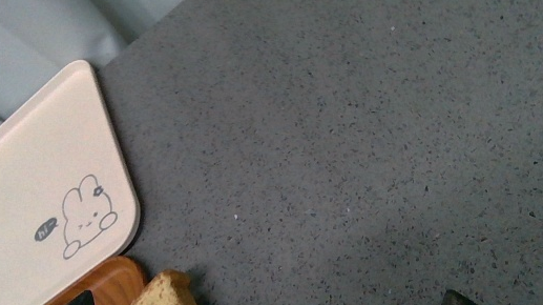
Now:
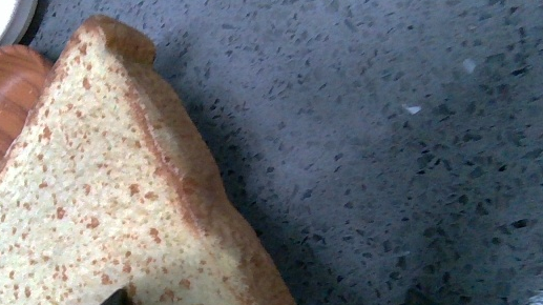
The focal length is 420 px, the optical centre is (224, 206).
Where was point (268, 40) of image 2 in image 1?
[240, 278]
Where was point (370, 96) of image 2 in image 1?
out of view
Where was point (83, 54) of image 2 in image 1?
[161, 283]
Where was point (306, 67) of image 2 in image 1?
[254, 293]
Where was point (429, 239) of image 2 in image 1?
out of view
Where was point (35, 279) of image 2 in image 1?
out of view
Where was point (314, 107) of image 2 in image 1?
out of view
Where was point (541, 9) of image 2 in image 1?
[337, 289]
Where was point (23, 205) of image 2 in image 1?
out of view
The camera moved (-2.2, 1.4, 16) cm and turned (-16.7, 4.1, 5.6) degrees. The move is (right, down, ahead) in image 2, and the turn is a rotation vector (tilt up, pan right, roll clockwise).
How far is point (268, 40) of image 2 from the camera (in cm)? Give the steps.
Same point in image 1: (240, 278)
Lens distortion: small
With the camera's turn undone = (240, 278) rotated by (16.7, -4.1, -5.6) degrees = (211, 154)
Shift in y = 154 - 40 = 114 px
Pixels from centre = 154 - 206 = -52 px
Depth = (focal length * move down - pixels from centre * move ahead) / shift = (420 * 1.4 - (-52) * 16) / 114 = (588 - (-832)) / 114 = 1420 / 114 = 12.5 cm
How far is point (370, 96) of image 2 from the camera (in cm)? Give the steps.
Same point in image 1: out of view, so can't triangulate
Depth by eye ≈ 11.0 cm
